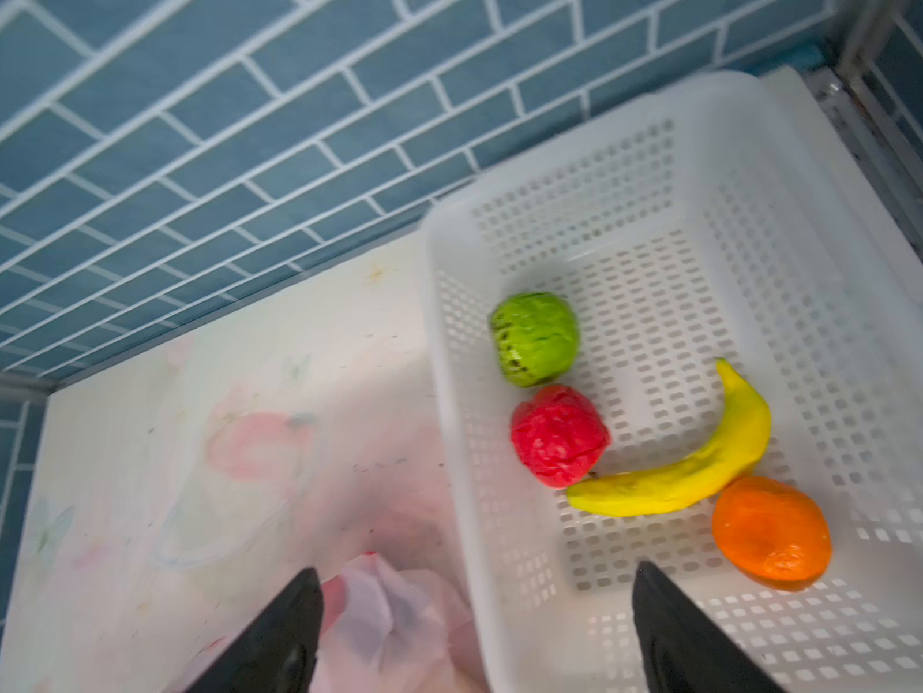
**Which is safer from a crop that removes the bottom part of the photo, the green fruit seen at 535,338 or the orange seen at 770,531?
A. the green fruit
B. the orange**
A.

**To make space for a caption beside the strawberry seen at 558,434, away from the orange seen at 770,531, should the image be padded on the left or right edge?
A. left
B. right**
A.

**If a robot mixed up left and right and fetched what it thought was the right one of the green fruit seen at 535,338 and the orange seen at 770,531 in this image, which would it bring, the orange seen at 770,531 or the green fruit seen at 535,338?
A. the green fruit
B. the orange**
A.

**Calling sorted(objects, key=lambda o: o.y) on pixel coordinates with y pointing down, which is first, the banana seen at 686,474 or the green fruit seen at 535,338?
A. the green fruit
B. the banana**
A.

